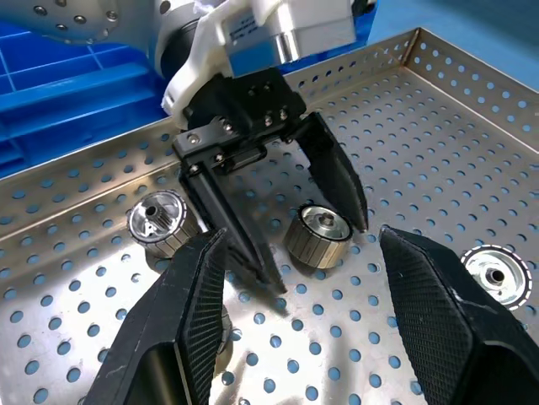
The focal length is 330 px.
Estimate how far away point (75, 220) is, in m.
0.207
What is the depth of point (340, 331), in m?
0.180
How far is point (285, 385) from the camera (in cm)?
16.3
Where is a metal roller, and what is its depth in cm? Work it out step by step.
Pixel: (318, 235)
Edges: (292, 223), (346, 250)
Span in the image = sqrt((346 - 292)**2 + (250 - 223)**2) = 60 px
Real span ~ 3.3 cm
Distance = focal length * real span / span in the image = 330 * 3.3 / 60 = 18.1 cm
